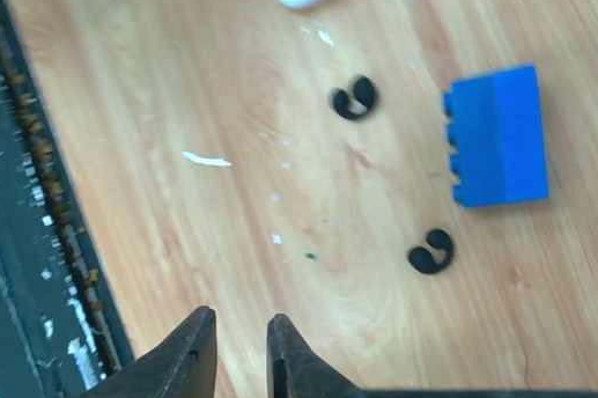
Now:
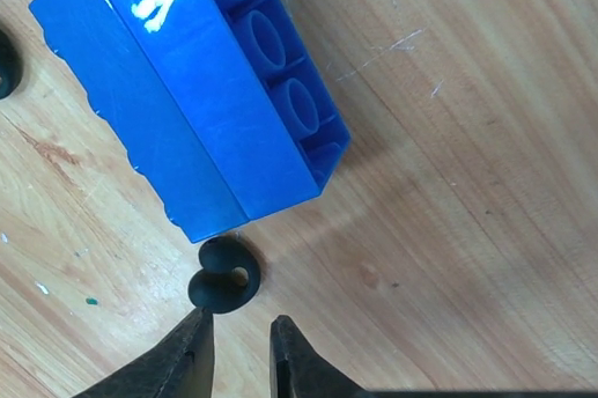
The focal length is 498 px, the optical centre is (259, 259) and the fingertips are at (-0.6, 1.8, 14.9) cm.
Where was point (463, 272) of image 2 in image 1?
[569, 285]
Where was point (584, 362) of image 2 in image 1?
out of view
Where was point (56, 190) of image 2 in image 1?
[342, 178]
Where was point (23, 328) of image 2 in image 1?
[231, 265]
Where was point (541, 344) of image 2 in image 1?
out of view
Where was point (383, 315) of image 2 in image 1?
[513, 304]
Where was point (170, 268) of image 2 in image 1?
[388, 246]
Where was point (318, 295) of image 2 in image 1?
[478, 281]
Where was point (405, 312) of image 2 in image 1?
[527, 305]
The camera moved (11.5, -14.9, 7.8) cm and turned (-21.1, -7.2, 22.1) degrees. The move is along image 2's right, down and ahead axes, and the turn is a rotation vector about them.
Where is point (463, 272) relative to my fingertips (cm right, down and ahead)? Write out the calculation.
In image 1: (569, 285)
Lens distortion: small
With the camera's turn undone = (569, 285) rotated by (21.1, 7.2, -22.1) degrees = (647, -68)
Shift in y = -68 - 272 = -340 px
Pixels from centre = -68 - 259 = -327 px
Depth = (focal length * move down - pixels from centre * move ahead) / shift = (498 * (-14.9) - (-327) * 7.8) / (-340) = (-7420.2 - (-2550.6)) / (-340) = -4869.6 / (-340) = 14.3 cm
Right of the camera = (x - centre x) * depth / focal length = (463 - 259) * 14.3 / 498 = 5.9 cm
Down from the camera = (y - centre y) * depth / focal length = (272 - 259) * 14.3 / 498 = 0.4 cm
From the fingertips = (right, down, depth) - fingertips = (5.9, 0.4, 14.3) - (-0.6, 1.8, 14.9) = (6.5, -1.4, -0.6) cm
Between the fingers? no
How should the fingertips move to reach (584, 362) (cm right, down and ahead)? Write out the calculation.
In image 1: out of view, so can't triangulate
Depth ~ 14.4 cm
Right of the camera = (x - centre x) * depth / focal length = (584 - 259) * 14.4 / 498 = 9.4 cm
Down from the camera = (y - centre y) * depth / focal length = (362 - 259) * 14.4 / 498 = 3.0 cm
From the fingertips = (right, down, depth) - fingertips = (9.4, 3.0, 14.4) - (-0.6, 1.8, 14.9) = (10.0, 1.2, -0.5) cm
Between the fingers? no
